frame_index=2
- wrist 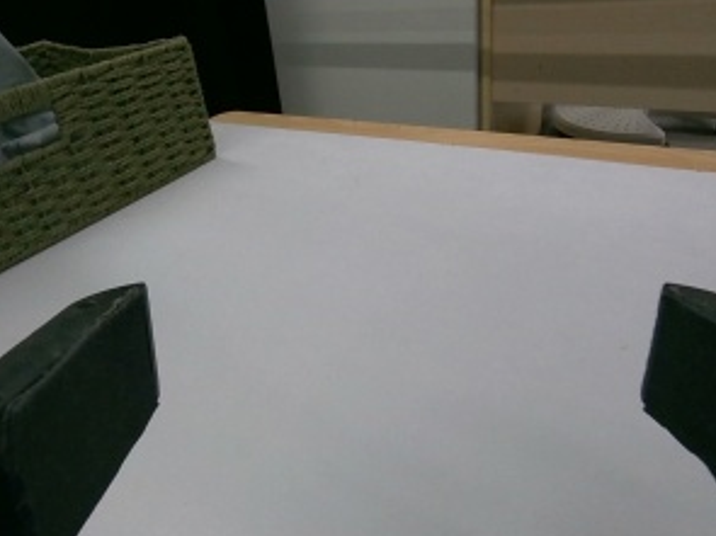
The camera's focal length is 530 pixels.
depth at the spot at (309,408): 25 cm.
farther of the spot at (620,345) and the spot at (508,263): The spot at (508,263).
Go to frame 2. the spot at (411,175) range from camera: 45 cm.
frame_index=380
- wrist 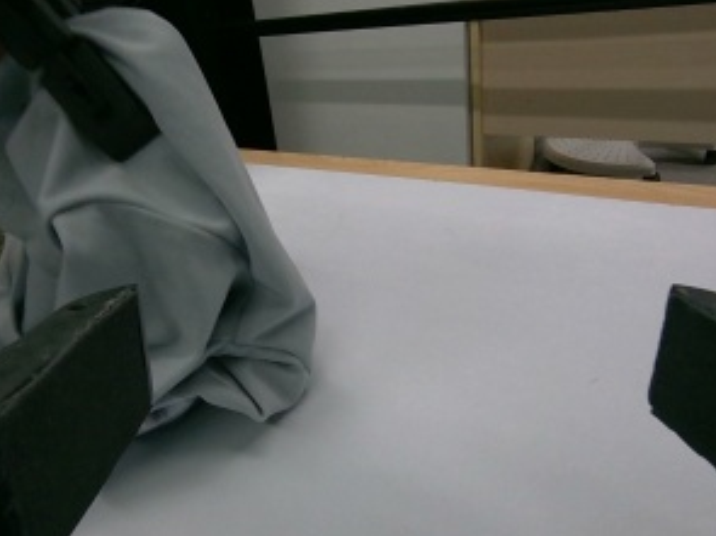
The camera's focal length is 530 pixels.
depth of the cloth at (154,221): 21 cm.
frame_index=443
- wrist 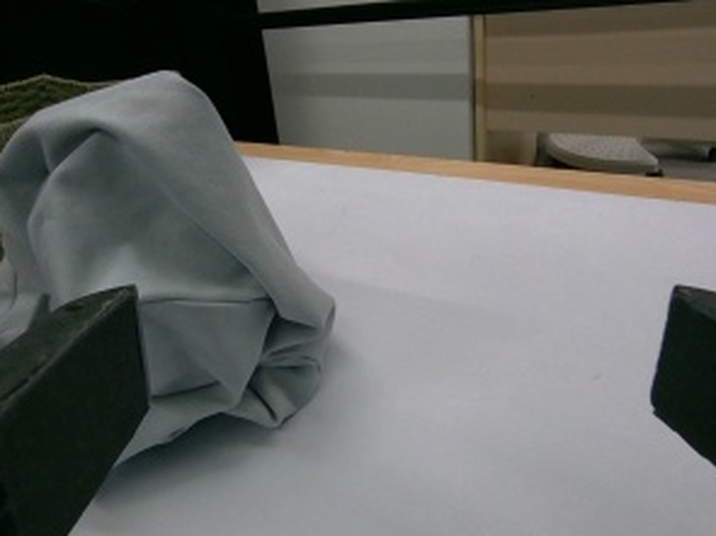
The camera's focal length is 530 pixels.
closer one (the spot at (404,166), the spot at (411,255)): The spot at (411,255).
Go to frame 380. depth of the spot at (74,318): 8 cm.
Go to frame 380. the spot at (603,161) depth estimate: 185 cm.
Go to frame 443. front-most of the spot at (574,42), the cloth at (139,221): The cloth at (139,221).
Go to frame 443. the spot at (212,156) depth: 23 cm.
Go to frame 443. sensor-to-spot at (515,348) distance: 29 cm.
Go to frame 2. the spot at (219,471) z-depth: 22 cm.
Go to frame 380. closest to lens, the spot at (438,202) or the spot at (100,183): The spot at (100,183).
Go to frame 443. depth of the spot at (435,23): 150 cm.
